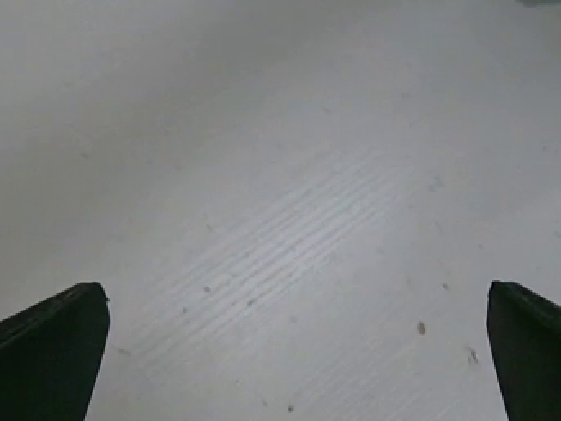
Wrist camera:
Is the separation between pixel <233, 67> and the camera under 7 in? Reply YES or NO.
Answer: NO
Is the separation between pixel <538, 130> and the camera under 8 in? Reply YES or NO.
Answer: NO
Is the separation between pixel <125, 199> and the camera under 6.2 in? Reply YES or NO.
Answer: NO
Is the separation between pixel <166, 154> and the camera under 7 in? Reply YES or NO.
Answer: NO
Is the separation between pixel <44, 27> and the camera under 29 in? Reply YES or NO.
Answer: YES
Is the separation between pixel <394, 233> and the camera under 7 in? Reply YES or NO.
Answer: NO
